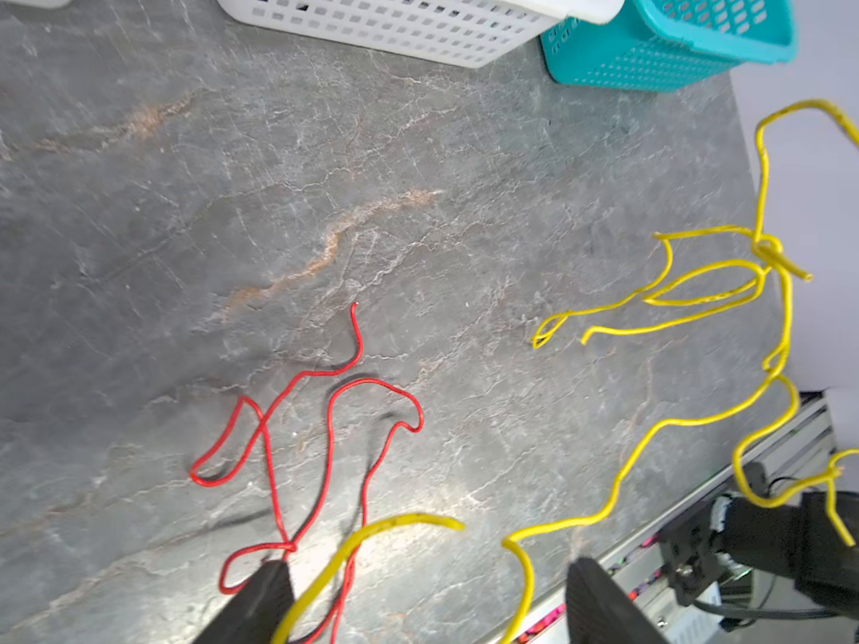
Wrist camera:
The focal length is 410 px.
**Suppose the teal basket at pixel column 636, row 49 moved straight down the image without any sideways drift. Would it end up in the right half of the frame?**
yes

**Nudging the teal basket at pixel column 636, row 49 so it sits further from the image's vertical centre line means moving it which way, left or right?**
right

